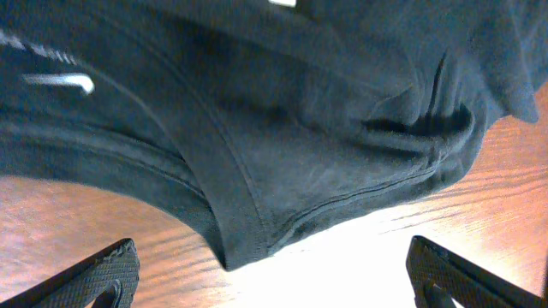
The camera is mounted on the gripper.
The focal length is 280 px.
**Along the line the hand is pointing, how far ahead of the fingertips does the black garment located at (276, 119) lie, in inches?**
2.7 inches.

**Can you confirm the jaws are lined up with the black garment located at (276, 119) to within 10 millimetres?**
No.

